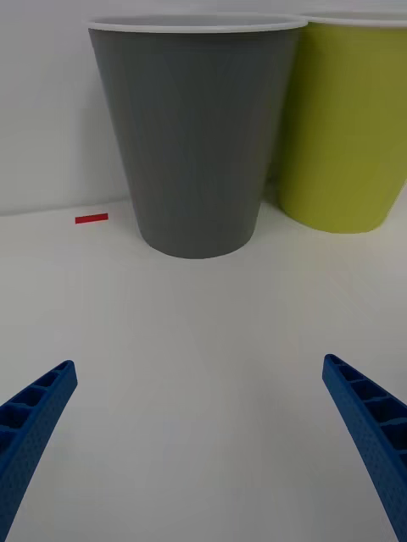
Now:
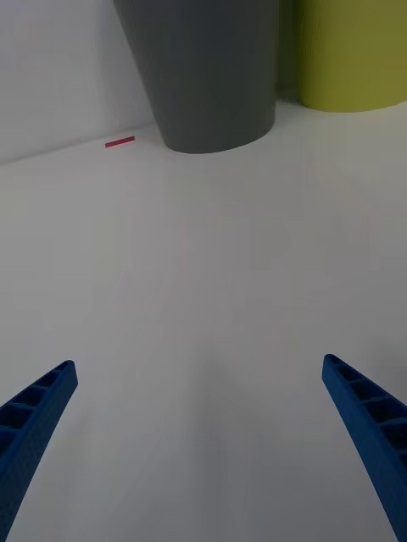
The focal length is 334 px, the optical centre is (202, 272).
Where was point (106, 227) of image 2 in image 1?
[71, 352]
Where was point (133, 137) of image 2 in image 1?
[106, 216]
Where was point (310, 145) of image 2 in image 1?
[290, 270]
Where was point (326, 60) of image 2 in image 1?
[310, 184]
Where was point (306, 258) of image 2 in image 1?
[287, 441]
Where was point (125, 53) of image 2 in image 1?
[110, 133]
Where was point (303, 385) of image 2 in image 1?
out of view
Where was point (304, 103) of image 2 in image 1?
[283, 210]
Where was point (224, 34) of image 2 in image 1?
[220, 164]
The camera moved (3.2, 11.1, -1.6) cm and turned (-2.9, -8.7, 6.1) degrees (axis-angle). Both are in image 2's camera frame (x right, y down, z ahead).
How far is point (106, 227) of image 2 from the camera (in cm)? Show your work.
Match in image 1: (71, 352)
Lens distortion: small
With the camera's turn undone = (71, 352) rotated by (2.9, 8.7, -6.1) degrees = (135, 341)
Disparity in y = 341 - 227 = 114 px
Pixels from centre = 341 - 272 = 69 px
Depth = (focal length × move down - pixels from centre × move ahead) / disparity = (334 × 11.1 - 69 × (-1.6)) / 114 = (3707.4 - (-110.4)) / 114 = 3817.8 / 114 = 33.5 cm
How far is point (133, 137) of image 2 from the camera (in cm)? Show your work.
Match in image 1: (106, 216)
Lens distortion: small
With the camera's turn undone = (106, 216) rotated by (2.9, 8.7, -6.1) degrees = (152, 208)
Disparity in y = 208 - 137 = 71 px
Pixels from centre = 208 - 272 = -64 px
Depth = (focal length × move down - pixels from centre × move ahead) / disparity = (334 × 11.1 - (-64) × (-1.6)) / 71 = (3707.4 - 102.4) / 71 = 3605 / 71 = 50.8 cm
